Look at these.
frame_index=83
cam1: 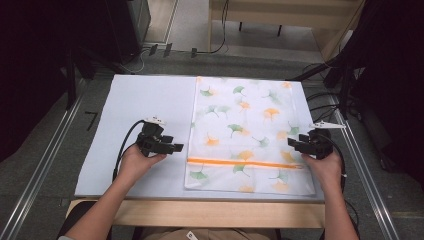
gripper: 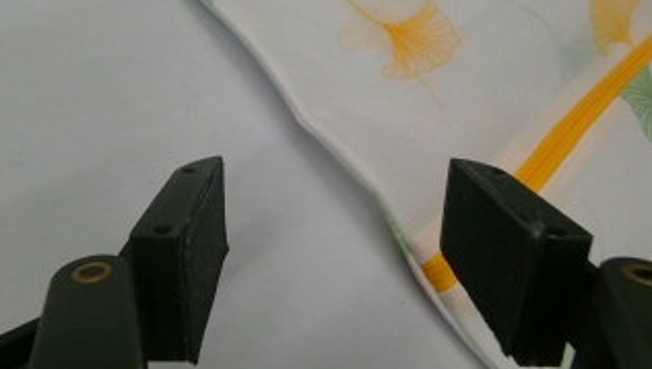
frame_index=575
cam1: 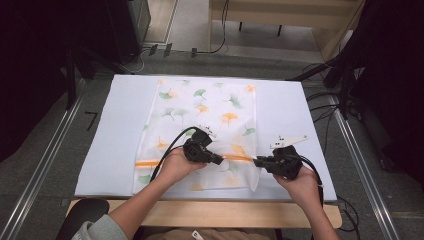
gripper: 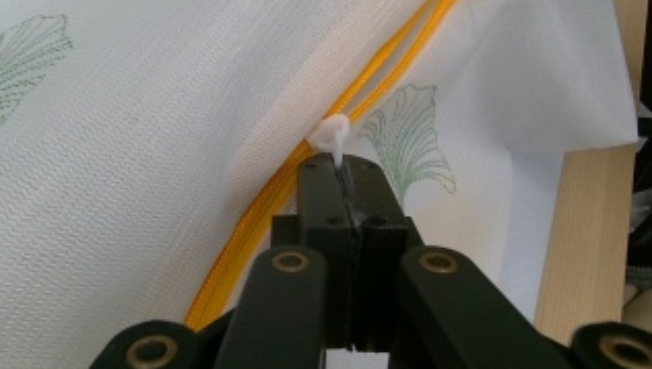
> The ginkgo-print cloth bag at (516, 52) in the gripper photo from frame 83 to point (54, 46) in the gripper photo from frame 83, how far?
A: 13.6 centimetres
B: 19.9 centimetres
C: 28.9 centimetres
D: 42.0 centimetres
B
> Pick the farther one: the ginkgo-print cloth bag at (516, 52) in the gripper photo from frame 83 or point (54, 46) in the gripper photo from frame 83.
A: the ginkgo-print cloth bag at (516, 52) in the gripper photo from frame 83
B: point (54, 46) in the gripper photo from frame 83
A
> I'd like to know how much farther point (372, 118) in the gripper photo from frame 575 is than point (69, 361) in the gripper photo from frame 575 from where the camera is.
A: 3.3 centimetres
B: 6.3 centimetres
B
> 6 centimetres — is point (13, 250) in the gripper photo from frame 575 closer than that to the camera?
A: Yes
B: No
B
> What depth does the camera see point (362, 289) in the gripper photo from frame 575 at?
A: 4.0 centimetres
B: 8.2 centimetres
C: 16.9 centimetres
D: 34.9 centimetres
B
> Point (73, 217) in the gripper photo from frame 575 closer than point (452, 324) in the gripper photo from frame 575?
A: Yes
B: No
B
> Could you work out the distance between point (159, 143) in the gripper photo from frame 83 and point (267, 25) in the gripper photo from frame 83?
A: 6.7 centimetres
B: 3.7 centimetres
A
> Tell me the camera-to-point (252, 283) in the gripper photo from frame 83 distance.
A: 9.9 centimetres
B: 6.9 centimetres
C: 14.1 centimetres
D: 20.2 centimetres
C
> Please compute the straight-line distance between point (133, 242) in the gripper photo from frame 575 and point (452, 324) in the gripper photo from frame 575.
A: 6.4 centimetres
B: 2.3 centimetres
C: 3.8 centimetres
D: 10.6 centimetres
A
